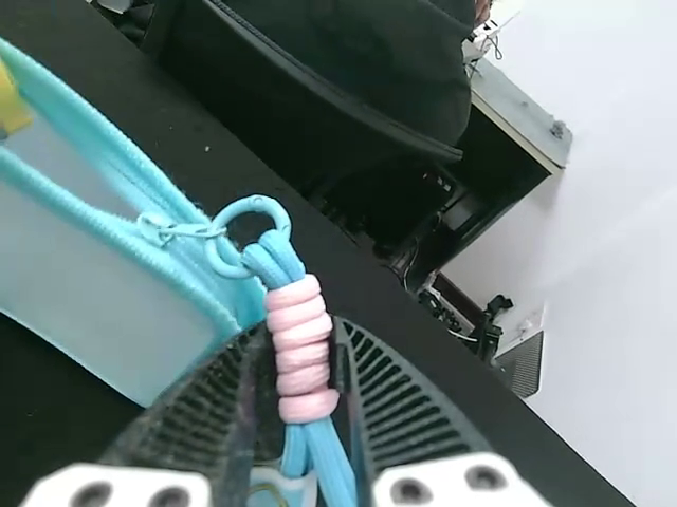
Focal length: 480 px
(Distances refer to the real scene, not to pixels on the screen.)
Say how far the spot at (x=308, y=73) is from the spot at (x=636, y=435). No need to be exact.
1034 millimetres
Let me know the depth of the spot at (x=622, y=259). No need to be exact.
1564 millimetres
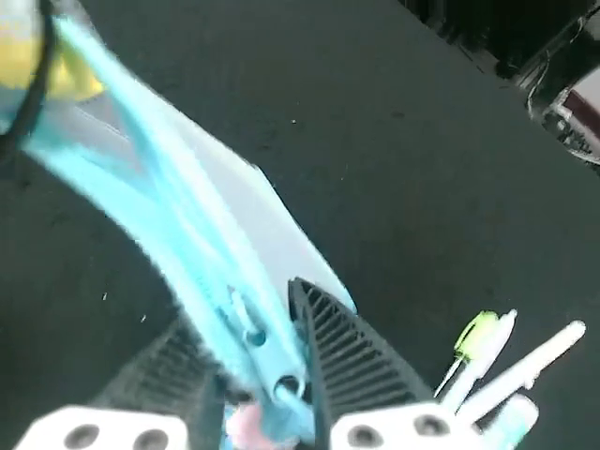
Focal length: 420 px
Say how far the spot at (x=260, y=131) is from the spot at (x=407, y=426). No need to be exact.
286 millimetres
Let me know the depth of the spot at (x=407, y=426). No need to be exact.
74 millimetres
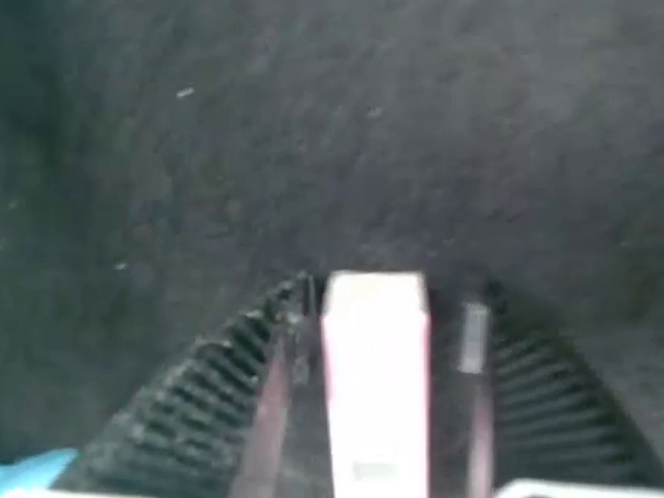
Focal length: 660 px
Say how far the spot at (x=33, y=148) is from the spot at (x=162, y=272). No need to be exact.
32 millimetres
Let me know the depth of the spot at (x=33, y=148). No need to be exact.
121 millimetres
